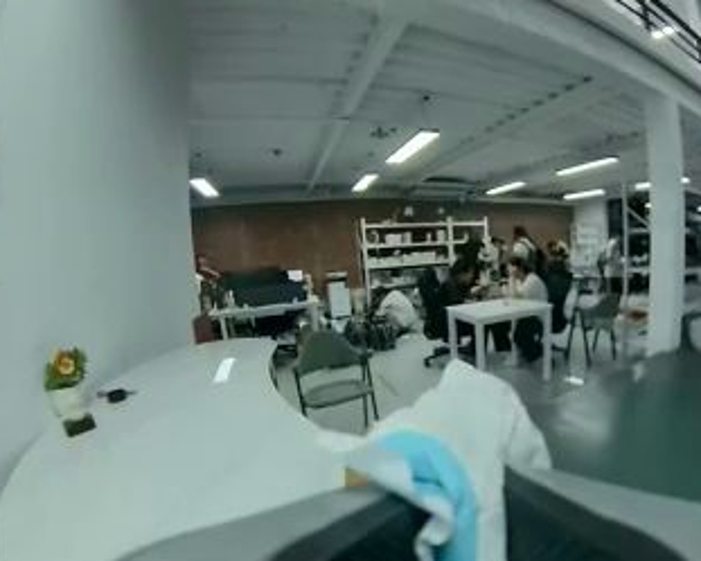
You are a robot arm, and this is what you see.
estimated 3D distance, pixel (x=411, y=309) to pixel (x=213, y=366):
415 centimeters
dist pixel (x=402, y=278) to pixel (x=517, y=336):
279 centimeters
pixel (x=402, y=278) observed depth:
572 centimeters
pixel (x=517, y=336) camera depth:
312 centimeters
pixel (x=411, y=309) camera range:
496 centimeters
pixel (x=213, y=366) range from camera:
102 centimeters
